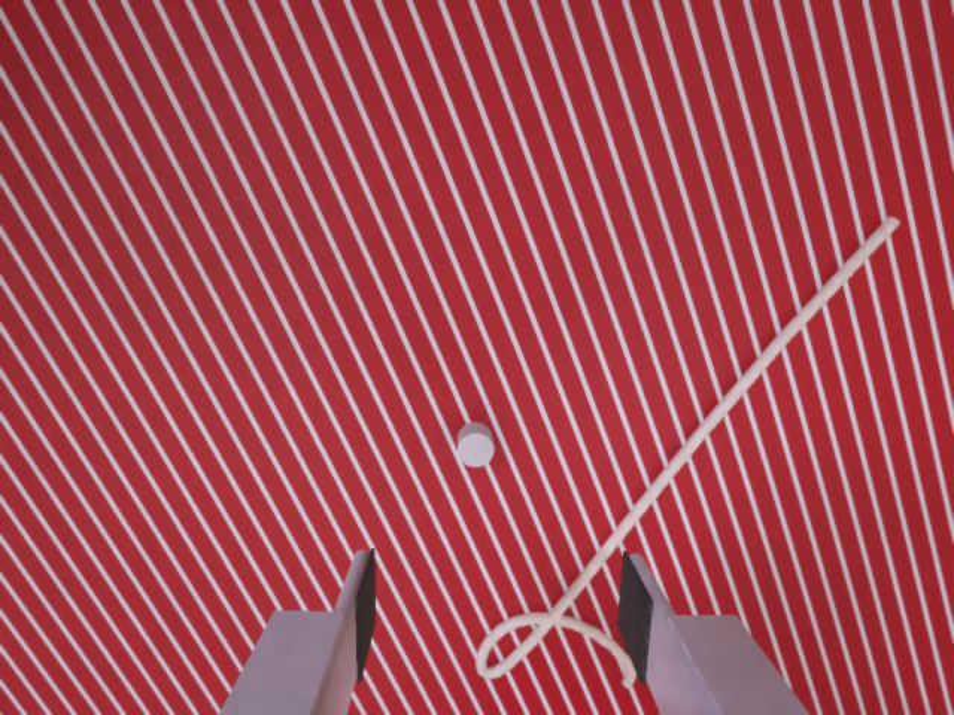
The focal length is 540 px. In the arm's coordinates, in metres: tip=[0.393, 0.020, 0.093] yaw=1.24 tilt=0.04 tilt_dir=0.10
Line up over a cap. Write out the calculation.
Cap: pixel (474, 444)
Where the gripper would land: (482, 448)
Gap right in the image ≈ -0.004 m
Gap up in the image ≈ 0.002 m
Image right, in the arm's axes = (cos(yaw), sin(yaw)) = (cos(1.24), sin(1.24)) = (0.325, 0.946)
Image up, in the arm's axes = (-sin(yaw), cos(yaw)) = (-0.946, 0.325)
Move = gap right × image right + gap up × image up = -0.004 × (0.325, 0.946) + 0.002 × (-0.946, 0.325) = (-0.003, -0.003) m
Target = tip + move = (0.393, 0.020) + (-0.003, -0.003) = (0.390, 0.017) m
Length of the move = √((-0.003)² + (-0.003)²) = 0.004 m
Lined up before moving (within 0.02 m)? 0.004 < 0.02, so yes
